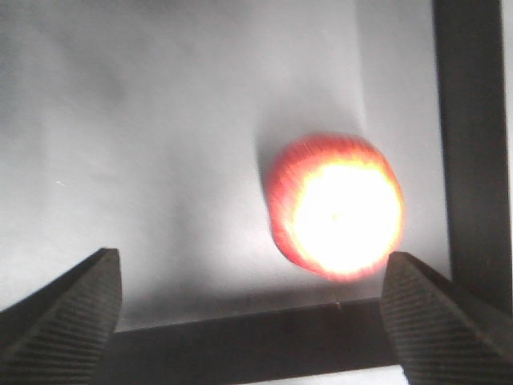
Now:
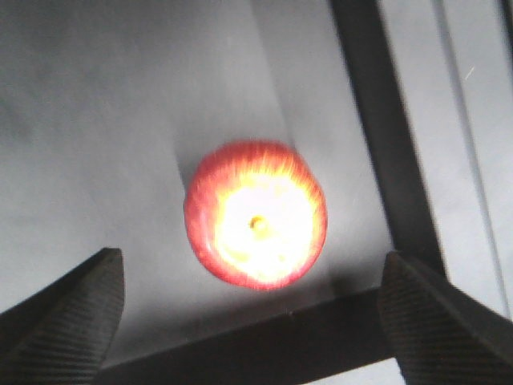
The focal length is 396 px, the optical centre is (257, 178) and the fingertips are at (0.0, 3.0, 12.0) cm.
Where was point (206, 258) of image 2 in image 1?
[283, 239]
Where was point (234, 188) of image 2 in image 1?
[322, 177]
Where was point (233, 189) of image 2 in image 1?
[321, 178]
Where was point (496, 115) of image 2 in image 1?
out of view
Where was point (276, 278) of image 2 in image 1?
[348, 270]
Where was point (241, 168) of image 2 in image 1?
[332, 158]
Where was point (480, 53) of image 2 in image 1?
out of view
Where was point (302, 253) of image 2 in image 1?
[378, 251]
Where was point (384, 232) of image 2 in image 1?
[443, 240]
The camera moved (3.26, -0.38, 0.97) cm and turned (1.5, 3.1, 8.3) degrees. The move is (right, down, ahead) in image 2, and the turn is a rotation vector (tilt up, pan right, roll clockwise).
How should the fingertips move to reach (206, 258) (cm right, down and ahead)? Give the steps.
In image 1: (283, 239)
Lens distortion: small
With the camera's turn undone = (283, 239) rotated by (-1.5, -3.1, -8.3) degrees = (271, 247)
Parallax in x = 271 - 206 = 65 px
Pixels from centre = 271 - 257 = 14 px
Depth = (focal length * move right - pixels from centre * move ahead) / parallax = (396 * 3.26 - 14 * 0.97) / 65 = (1290.96 - 13.58) / 65 = 1277.38 / 65 = 19.7 cm
Right of the camera = (x - centre x) * depth / focal length = (206 - 257) * 19.7 / 396 = -2.5 cm
Down from the camera = (y - centre y) * depth / focal length = (258 - 178) * 19.7 / 396 = 4.0 cm
Offset = (right, down, depth) - fingertips = (-2.5, 4.0, 19.7) - (0.0, 3.0, 12.0) = (-2.5, 1.0, 7.7) cm
Between the fingers? no
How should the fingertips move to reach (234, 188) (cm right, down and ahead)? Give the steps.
In image 1: (322, 177)
Lens distortion: small
With the camera's turn undone = (322, 177) rotated by (-1.5, -3.1, -8.3) degrees = (300, 180)
Parallax in x = 300 - 234 = 66 px
Pixels from centre = 300 - 257 = 43 px
Depth = (focal length * move right - pixels from centre * move ahead) / parallax = (396 * 3.26 - 43 * 0.97) / 66 = (1290.96 - 41.71) / 66 = 1249.25 / 66 = 18.9 cm
Right of the camera = (x - centre x) * depth / focal length = (234 - 257) * 18.9 / 396 = -1.1 cm
Down from the camera = (y - centre y) * depth / focal length = (188 - 178) * 18.9 / 396 = 0.5 cm
Offset = (right, down, depth) - fingertips = (-1.1, 0.5, 18.9) - (0.0, 3.0, 12.0) = (-1.1, -2.5, 6.9) cm
Between the fingers? no
